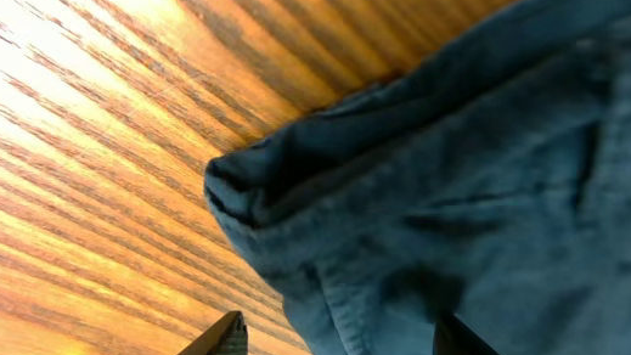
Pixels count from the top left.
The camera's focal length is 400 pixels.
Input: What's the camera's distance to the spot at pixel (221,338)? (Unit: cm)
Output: 7.8
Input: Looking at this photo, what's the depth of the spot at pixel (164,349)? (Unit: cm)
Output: 13.1
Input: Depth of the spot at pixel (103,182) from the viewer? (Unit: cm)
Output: 8.9
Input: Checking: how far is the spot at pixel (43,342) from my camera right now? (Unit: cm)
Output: 12.4
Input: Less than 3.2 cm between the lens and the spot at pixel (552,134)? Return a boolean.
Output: False
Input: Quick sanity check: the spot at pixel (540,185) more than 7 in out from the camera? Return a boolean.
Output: False
